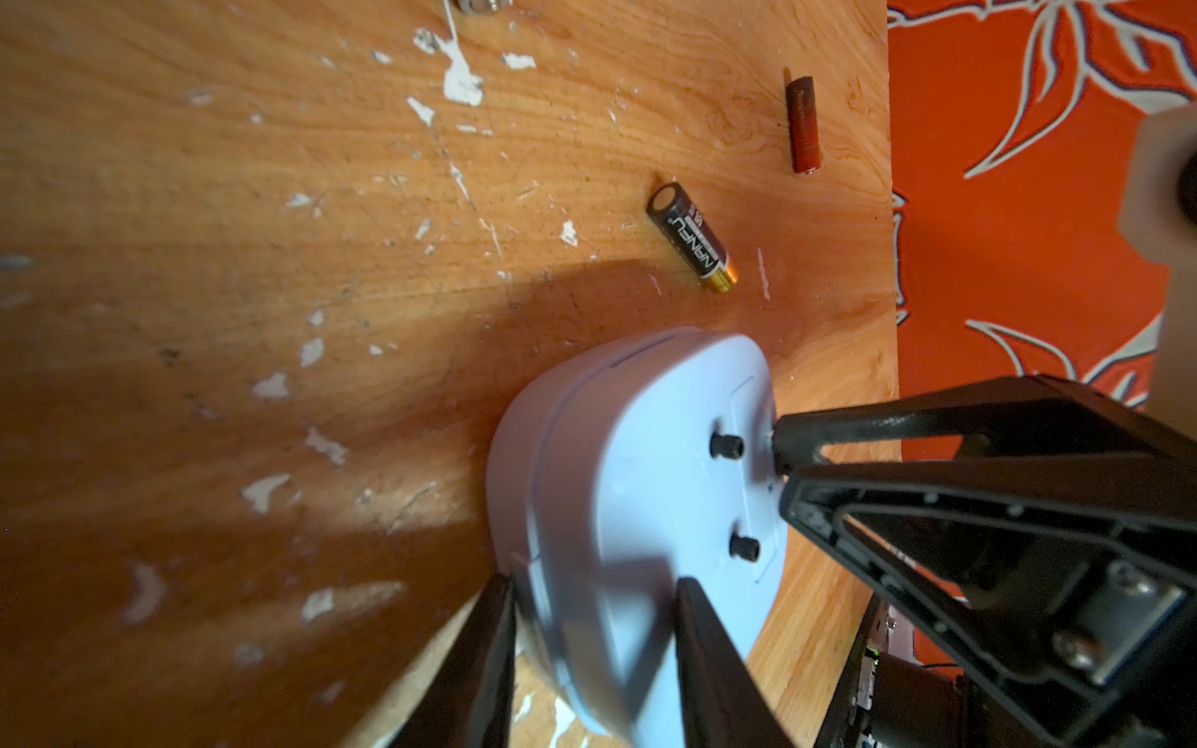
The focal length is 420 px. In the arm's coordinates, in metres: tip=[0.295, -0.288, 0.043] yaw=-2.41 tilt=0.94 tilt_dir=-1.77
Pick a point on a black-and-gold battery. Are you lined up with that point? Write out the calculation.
Black-and-gold battery: pixel (692, 237)
Spot straight below the gripper: (606, 599)
Gap right in the image ≈ 0.061 m
Gap up in the image ≈ 0.095 m
Image right, in the arm's axes = (cos(yaw), sin(yaw)) = (cos(-2.41), sin(-2.41)) = (-0.744, -0.668)
Image up, in the arm's axes = (-sin(yaw), cos(yaw)) = (0.668, -0.744)
Move = gap right × image right + gap up × image up = 0.061 × (-0.744, -0.668) + 0.095 × (0.668, -0.744) = (0.018, -0.111) m
Target = tip + move = (0.295, -0.288) + (0.018, -0.111) = (0.313, -0.399) m
Distance to move = √(0.018² + (-0.111)²) = 0.112 m
Lined up (within 0.02 m)? 0.112 ≥ 0.02, so no
